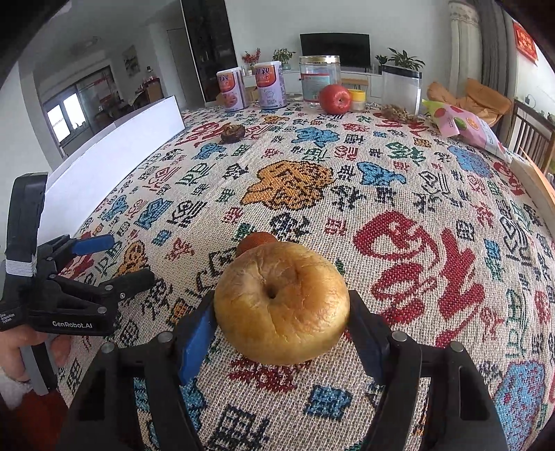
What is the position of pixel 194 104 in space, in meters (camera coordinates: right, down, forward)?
(-1.735, -2.699, 3.446)

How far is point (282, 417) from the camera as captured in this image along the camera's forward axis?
0.283 feet

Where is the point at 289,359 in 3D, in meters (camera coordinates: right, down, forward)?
(0.004, 0.051, 0.080)

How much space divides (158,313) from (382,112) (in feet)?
1.615

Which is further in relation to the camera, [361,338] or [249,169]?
[249,169]

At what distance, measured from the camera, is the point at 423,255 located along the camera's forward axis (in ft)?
0.457

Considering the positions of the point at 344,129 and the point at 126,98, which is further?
the point at 126,98

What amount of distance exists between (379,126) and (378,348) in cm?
37.4

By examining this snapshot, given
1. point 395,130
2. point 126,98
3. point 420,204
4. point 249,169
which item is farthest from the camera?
point 126,98

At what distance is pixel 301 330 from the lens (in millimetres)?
78

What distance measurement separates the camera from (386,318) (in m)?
0.116

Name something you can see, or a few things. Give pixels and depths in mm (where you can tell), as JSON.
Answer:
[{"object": "patterned tablecloth", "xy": [399, 194], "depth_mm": 175}, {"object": "small brown-red fruit", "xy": [257, 241]}, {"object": "wrinkled yellow fruit", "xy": [281, 305], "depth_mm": 83}, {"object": "snack bag", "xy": [465, 128]}]

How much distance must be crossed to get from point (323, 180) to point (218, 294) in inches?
6.60

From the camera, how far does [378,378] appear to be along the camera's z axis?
0.062 meters

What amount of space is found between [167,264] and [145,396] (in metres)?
0.114

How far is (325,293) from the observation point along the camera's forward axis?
0.279 feet

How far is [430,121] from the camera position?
0.337m

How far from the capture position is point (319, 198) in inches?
7.69
